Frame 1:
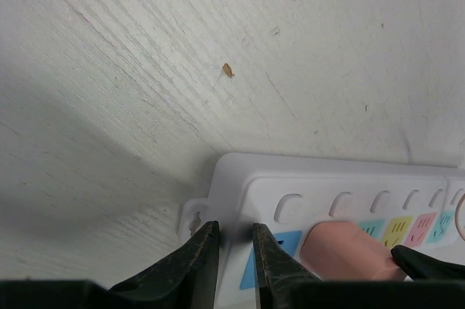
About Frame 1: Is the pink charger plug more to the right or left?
right

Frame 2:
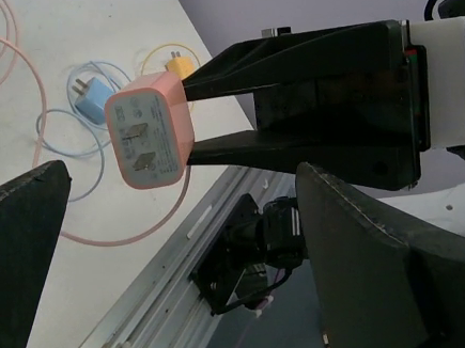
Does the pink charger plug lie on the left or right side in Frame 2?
left

